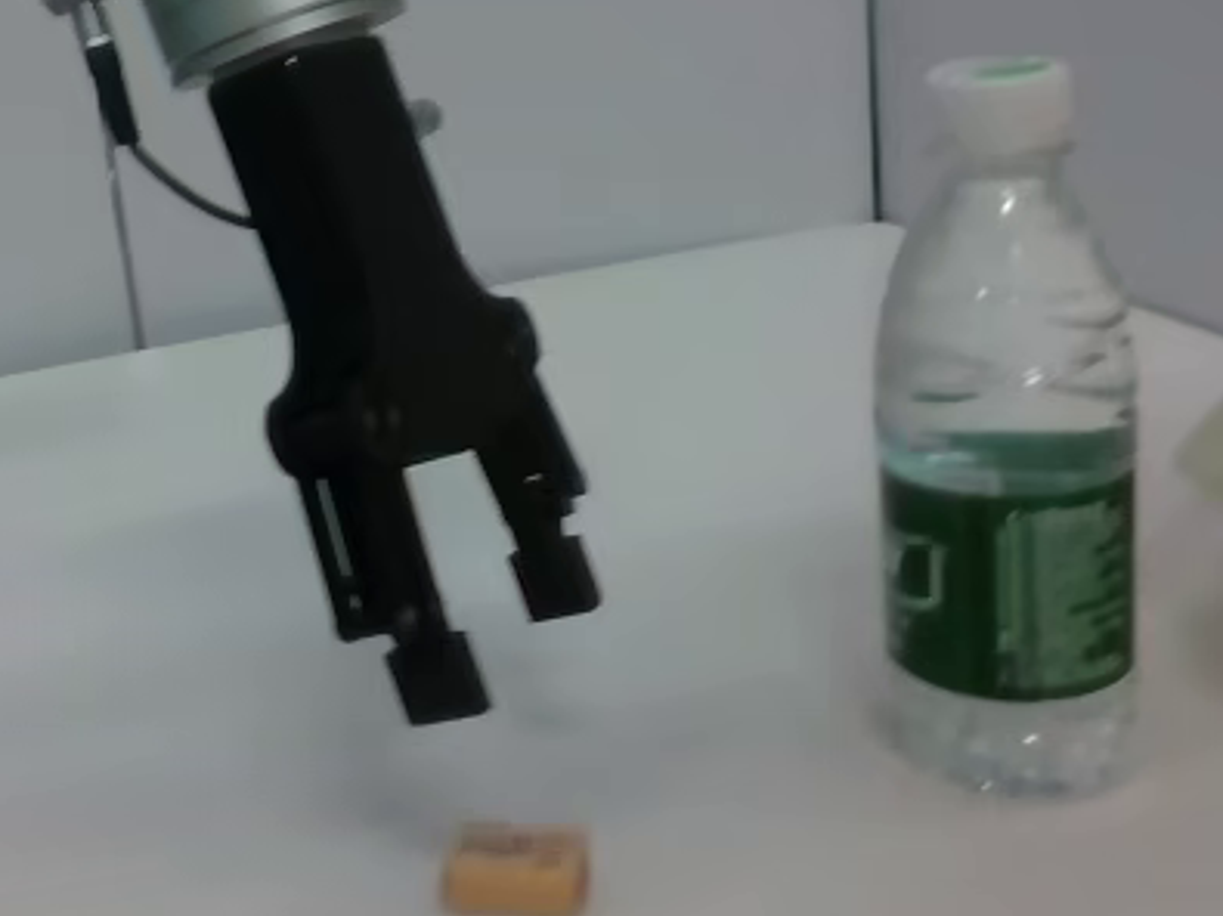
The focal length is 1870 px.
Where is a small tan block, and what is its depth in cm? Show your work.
Location: (512, 871)
Edge pixels: (444, 868), (589, 874)
Span in the image = sqrt((589 - 444)^2 + (874 - 868)^2) = 145 px
Physical span: about 3.4 cm
Depth = focal length * physical span / span in the image = 1870 * 3.4 / 145 = 43.8 cm
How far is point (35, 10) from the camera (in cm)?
88.2
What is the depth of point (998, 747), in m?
0.461
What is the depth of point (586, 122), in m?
0.965
